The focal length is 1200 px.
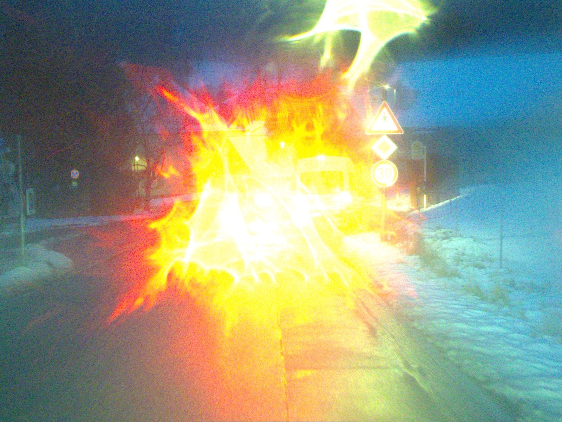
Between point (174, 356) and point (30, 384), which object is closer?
point (30, 384)

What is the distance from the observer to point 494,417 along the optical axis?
8259mm

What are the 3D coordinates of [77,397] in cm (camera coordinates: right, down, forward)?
(-151, 137, 891)

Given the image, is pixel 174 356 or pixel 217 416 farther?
pixel 174 356

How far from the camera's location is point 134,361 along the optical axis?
34.8 ft

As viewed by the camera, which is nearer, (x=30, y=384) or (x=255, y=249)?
(x=30, y=384)

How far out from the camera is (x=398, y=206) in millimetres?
26856

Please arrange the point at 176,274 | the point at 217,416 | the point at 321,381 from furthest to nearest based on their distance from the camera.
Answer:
the point at 176,274, the point at 321,381, the point at 217,416

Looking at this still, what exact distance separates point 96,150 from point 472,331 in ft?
166

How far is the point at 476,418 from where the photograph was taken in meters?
8.15

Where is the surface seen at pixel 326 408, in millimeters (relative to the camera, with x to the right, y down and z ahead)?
(317, 1377, 8460)

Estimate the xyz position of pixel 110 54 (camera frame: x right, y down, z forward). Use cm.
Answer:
(-803, -729, 5659)

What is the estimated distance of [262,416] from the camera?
812 centimetres

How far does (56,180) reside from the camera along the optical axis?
59.2 m

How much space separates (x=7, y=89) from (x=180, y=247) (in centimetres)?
873

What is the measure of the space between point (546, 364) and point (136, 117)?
65352 mm

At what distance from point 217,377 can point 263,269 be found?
1201cm

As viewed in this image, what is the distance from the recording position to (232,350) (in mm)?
11313

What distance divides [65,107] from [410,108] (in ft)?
29.2

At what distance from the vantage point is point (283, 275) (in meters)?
21.9

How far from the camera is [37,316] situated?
51.4ft

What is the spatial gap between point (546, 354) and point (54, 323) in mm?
6172

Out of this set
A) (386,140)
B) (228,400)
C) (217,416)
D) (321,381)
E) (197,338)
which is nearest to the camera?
(217,416)
